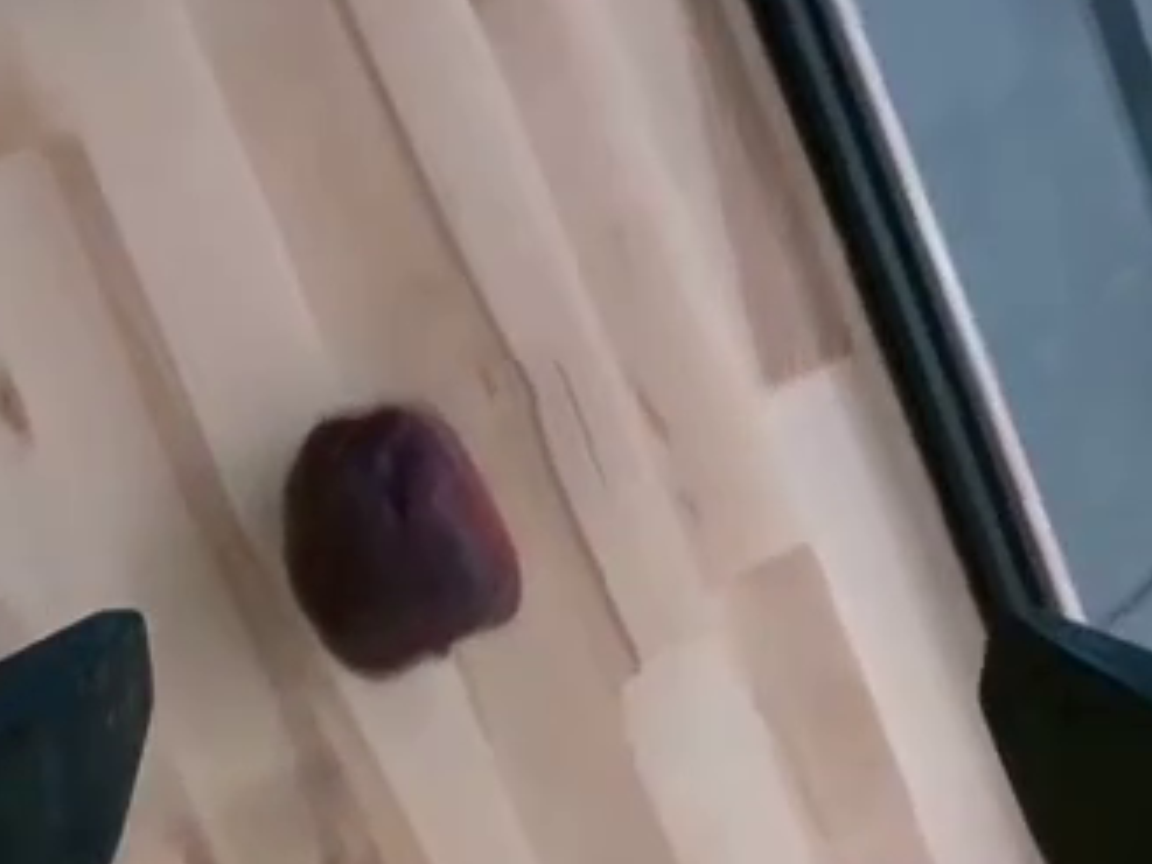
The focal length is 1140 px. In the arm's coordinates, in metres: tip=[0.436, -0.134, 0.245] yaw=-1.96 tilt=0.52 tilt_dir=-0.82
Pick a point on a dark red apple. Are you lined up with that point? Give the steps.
Dark red apple: pixel (397, 536)
Spot straight below the gripper: (352, 636)
Error right in the image ≈ 0.010 m
Error up in the image ≈ 0.027 m
Image right, in the arm's axes = (cos(yaw), sin(yaw)) = (cos(-1.96), sin(-1.96)) = (-0.379, -0.925)
Image up, in the arm's axes = (-sin(yaw), cos(yaw)) = (0.925, -0.379)
Move = error right × image right + error up × image up = 0.010 × (-0.379, -0.925) + 0.027 × (0.925, -0.379) = (0.021, -0.019) m
Target = tip + move = (0.436, -0.134) + (0.021, -0.019) = (0.457, -0.153) m
Distance to move = √(0.021² + (-0.019)²) = 0.028 m
Lined up (within 0.02 m)? 0.028 ≥ 0.02, so no
